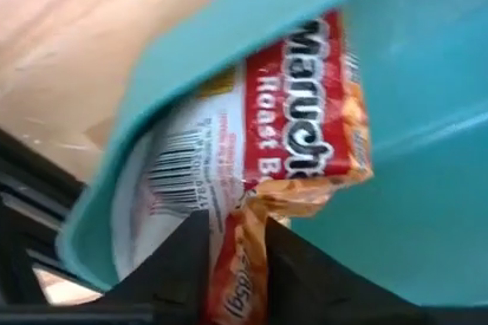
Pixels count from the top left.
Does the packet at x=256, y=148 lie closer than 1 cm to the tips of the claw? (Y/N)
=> N
